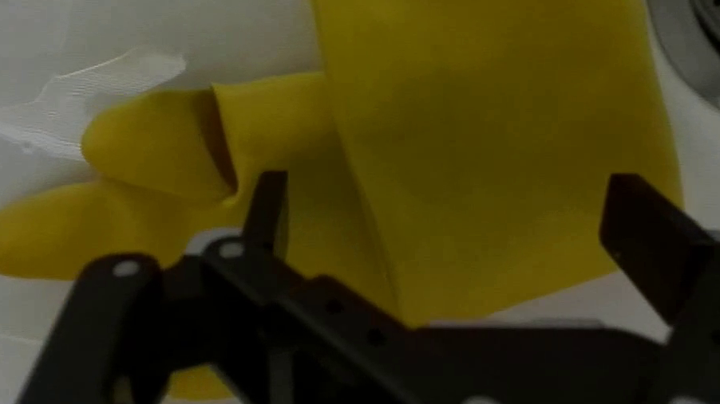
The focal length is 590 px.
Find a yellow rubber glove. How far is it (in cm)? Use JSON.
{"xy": [478, 108], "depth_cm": 16.0}
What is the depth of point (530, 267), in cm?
16.9
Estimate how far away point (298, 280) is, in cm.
9.9
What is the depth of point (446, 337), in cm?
8.8
